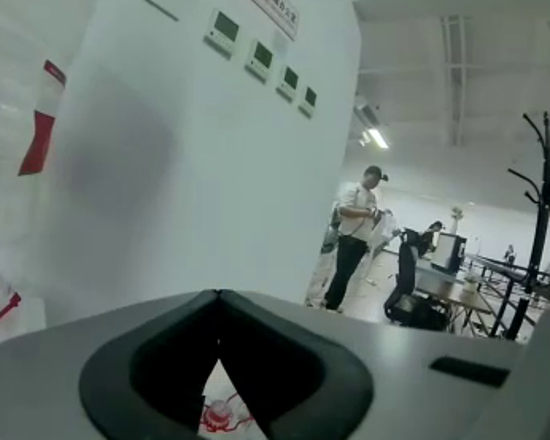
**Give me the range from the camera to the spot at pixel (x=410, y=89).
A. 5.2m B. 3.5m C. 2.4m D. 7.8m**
B

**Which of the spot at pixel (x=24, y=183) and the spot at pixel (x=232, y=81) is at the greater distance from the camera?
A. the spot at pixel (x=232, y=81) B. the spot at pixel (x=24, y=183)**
A

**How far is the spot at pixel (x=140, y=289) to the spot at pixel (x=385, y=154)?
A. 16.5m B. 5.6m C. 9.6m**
B

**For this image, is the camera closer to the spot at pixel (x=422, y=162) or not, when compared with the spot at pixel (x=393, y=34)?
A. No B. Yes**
A

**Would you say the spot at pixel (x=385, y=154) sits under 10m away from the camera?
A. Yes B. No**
A

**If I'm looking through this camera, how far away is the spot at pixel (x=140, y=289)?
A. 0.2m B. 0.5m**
B

